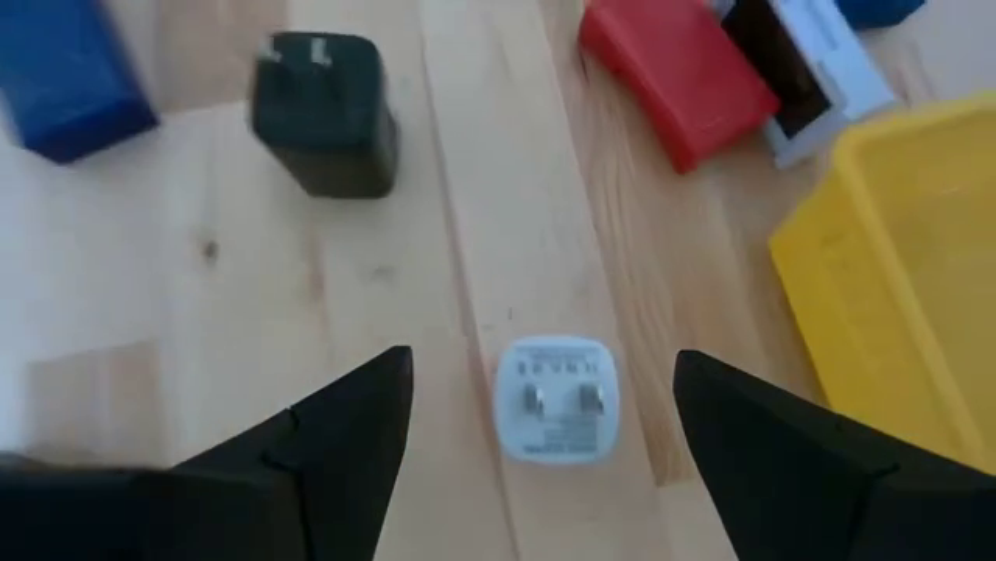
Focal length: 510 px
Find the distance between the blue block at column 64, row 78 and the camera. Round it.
Roughly 15 cm.
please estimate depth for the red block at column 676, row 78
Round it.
It's about 16 cm away.
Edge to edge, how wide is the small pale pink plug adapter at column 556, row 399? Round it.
About 3 cm, judging by the image.
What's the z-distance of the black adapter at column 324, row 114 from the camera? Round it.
Somewhere near 13 cm.
